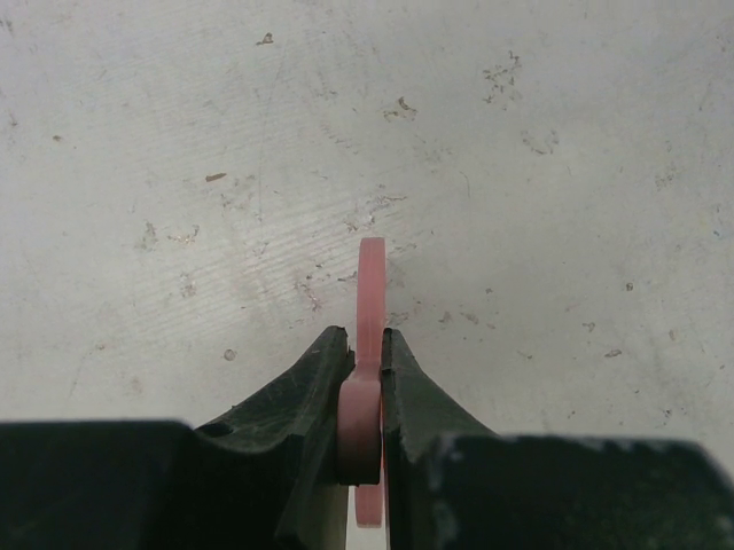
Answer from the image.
Prompt: Say whether the surface at [720, 233] is located less than 200 millimeters from the camera that shot this. (Y/N)
Response: N

Prompt: How much distance separates the camera from the surface at [246, 274]? (in millimeters)
Response: 309 millimeters

Prompt: Ranking the surface at [36, 68] and the surface at [248, 416] by distance from the camera, which comes out farther?
Response: the surface at [36, 68]

Prompt: How far apart, point to point, are the surface at [293, 155] and the surface at [720, 233]? (in millimeters)
Response: 287 millimeters

Prompt: Estimate depth: the surface at [231, 100]. (in millimeters)
Response: 313 millimeters

Prompt: what depth is the surface at [293, 155] at
(in millimeters)
Response: 313 millimeters

Prompt: Measure the straight-line distance from the surface at [146, 329] to the surface at [36, 68]. (in millimeters)
Response: 174 millimeters

Prompt: i need the depth for the surface at [146, 329]
(in millimeters)
Response: 305 millimeters

